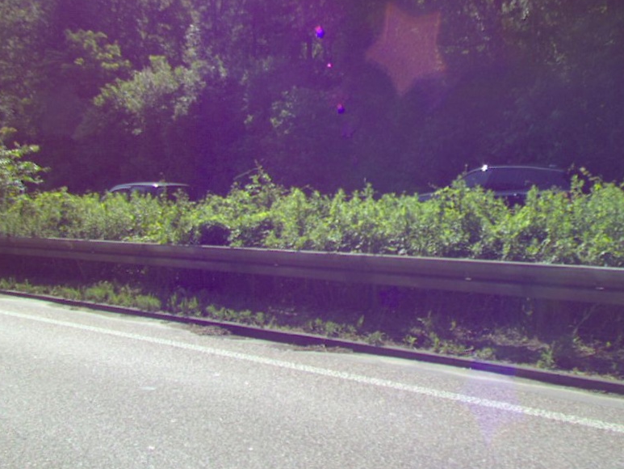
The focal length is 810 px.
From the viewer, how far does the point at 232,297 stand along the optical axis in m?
10.4

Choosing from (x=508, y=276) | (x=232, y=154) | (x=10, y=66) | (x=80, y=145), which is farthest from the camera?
(x=10, y=66)

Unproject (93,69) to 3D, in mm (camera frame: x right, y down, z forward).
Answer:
(-12130, -8890, 45049)

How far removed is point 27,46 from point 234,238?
44664mm

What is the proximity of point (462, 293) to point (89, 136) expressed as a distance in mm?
36496

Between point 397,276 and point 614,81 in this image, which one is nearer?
point 397,276

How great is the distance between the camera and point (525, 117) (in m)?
25.3

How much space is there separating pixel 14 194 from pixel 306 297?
369 inches

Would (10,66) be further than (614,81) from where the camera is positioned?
Yes

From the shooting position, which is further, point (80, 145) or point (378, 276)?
point (80, 145)

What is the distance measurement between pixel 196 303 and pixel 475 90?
19.3 meters

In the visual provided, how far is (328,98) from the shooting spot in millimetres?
32538

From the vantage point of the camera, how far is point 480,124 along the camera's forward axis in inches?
1100

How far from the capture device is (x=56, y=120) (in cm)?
4593

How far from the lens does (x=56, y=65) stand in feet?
149

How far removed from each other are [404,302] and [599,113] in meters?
18.6

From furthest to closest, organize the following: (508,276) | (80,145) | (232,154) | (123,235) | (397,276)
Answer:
(80,145), (232,154), (123,235), (397,276), (508,276)

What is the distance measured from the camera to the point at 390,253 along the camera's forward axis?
8609 mm

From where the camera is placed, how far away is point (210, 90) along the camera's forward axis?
3653 centimetres

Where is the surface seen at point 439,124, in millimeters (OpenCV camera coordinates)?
(4381, -3641, 27255)

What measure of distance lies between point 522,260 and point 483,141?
20.1 meters

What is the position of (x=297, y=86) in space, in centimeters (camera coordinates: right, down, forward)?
(-63, -660, 3672)

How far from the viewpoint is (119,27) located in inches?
2256
